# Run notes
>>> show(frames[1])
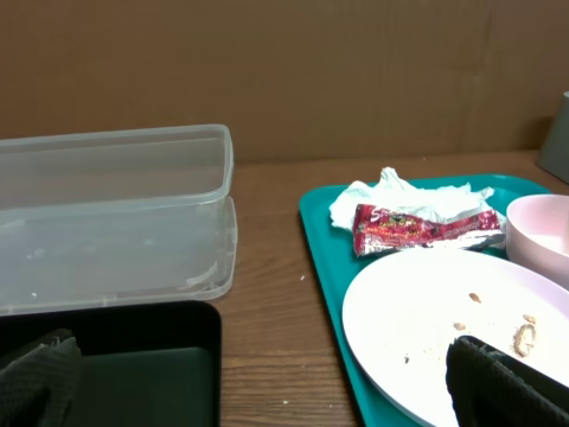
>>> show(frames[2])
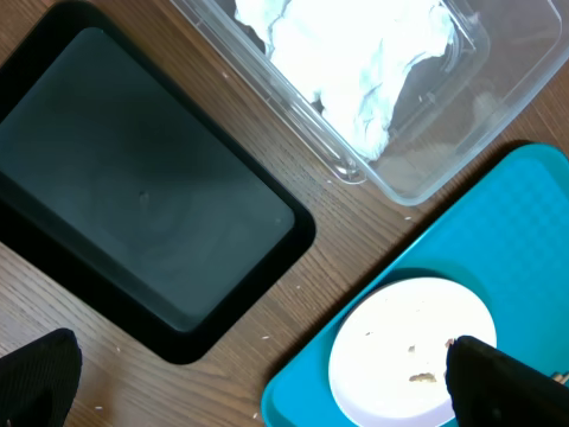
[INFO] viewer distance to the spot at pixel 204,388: 39.4 centimeters
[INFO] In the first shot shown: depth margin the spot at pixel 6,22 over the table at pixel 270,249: 7.4 centimeters
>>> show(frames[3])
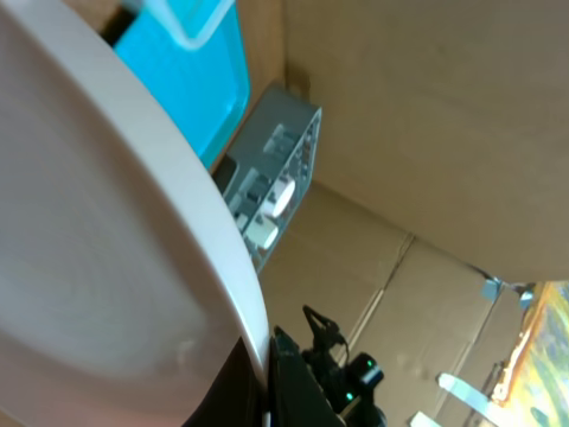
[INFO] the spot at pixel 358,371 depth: 80.7 centimeters
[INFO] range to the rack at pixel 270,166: 67.6 centimeters
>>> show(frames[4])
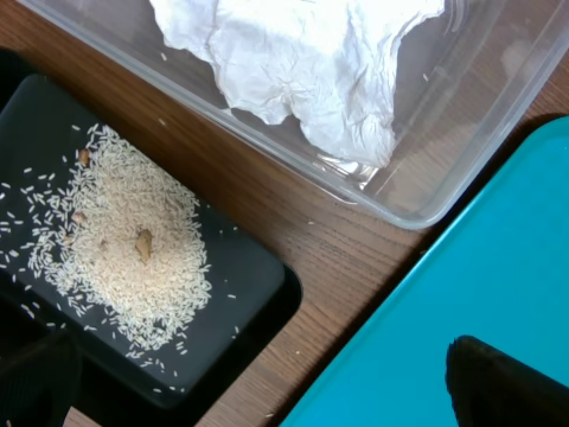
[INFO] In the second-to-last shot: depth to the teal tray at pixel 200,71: 43.5 centimeters
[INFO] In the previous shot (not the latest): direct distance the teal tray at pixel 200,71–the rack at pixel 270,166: 26.4 centimeters
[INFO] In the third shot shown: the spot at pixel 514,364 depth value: 116.7 centimeters
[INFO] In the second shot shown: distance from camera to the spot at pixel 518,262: 43.3 centimeters
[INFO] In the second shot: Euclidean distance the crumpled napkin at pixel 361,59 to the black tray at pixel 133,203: 23.7 centimeters
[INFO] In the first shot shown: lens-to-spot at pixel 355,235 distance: 39.1 centimeters
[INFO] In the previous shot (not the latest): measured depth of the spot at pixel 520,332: 120.3 centimeters
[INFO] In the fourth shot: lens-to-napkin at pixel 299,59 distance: 26.8 centimeters
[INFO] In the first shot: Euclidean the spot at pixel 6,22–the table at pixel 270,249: 46.2 centimeters
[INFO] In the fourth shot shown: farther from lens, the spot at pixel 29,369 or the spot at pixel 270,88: the spot at pixel 270,88
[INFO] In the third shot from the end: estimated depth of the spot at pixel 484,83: 38.0 centimeters
